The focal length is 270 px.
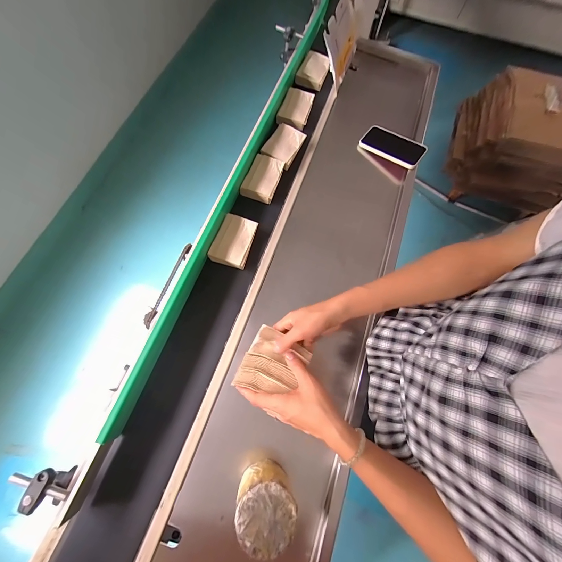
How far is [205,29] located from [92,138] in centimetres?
67.7

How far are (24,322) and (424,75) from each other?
6.876 ft

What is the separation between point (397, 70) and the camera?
91.6 cm

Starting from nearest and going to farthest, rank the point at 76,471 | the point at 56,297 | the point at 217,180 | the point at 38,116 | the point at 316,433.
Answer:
the point at 316,433 < the point at 76,471 < the point at 38,116 < the point at 56,297 < the point at 217,180

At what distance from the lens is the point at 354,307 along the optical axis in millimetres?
414

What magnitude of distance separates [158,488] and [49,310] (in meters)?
1.451

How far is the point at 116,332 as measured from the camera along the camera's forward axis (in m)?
1.503

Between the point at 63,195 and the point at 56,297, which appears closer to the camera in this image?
the point at 63,195

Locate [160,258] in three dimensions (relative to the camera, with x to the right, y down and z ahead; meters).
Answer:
(-0.781, -0.148, 1.720)

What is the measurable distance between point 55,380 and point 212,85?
5.951 ft

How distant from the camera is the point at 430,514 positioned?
0.310 meters

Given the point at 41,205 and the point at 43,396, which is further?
the point at 43,396

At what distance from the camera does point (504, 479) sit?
19.3 cm

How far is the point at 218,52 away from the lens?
110.9 centimetres

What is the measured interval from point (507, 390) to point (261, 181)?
547mm

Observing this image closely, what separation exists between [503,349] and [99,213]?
1.780 m

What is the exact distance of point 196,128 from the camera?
4.754 feet

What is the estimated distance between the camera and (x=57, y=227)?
1.370m

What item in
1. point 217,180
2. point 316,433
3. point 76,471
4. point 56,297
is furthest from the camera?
point 217,180

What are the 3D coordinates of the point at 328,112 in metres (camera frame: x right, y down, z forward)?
(0.135, -0.482, 0.756)

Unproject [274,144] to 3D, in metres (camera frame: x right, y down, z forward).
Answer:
(-0.016, -0.321, 0.625)

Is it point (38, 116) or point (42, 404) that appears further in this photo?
point (42, 404)

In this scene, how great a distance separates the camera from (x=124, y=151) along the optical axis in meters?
1.351
